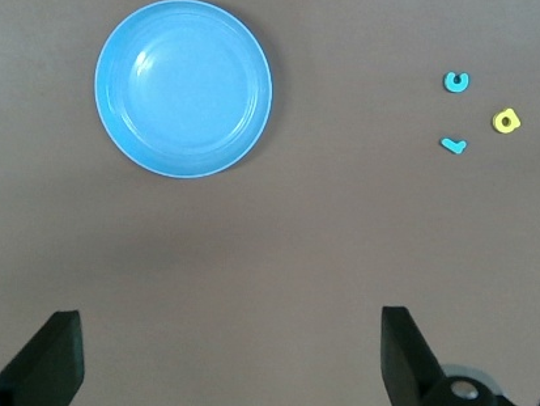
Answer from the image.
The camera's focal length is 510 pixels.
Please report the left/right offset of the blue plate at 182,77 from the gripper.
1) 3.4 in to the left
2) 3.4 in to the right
1
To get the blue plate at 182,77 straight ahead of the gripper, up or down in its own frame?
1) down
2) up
2
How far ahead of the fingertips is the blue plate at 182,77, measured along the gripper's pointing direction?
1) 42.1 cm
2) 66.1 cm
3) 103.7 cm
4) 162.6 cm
1
